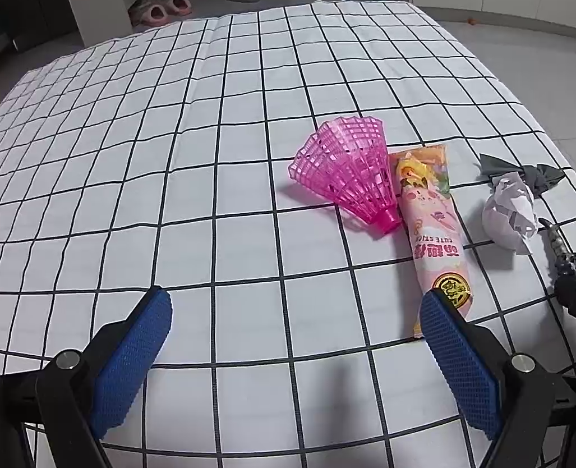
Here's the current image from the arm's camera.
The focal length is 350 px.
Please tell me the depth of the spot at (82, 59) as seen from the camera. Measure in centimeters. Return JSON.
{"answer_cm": 41.0}

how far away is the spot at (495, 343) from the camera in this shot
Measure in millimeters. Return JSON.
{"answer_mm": 77}

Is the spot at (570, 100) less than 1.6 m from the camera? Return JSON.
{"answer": true}

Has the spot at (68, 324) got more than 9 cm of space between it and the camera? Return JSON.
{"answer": true}

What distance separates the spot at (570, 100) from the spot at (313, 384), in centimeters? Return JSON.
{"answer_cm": 151.6}

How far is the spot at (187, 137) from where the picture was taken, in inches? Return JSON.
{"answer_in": 10.5}

